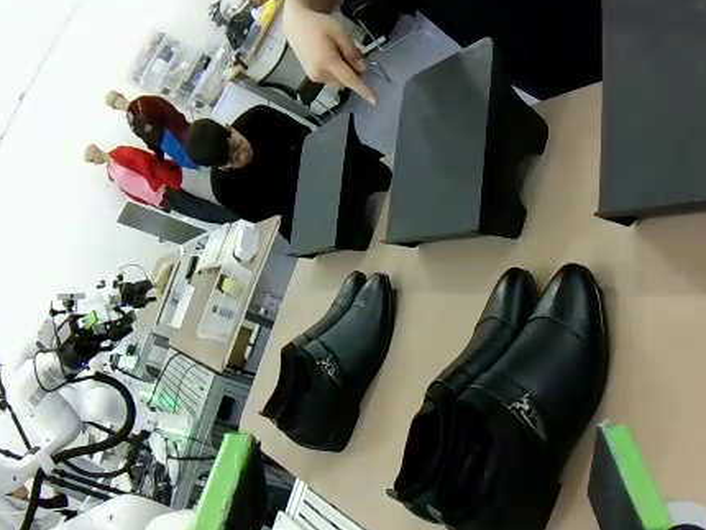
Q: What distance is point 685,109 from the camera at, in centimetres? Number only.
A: 41.8
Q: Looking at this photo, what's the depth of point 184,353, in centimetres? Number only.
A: 244.9
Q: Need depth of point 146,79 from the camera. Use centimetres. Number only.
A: 496.4
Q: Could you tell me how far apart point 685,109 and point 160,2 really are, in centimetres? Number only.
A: 537.8
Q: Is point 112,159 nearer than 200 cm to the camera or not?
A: no
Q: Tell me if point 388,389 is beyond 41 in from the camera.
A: no
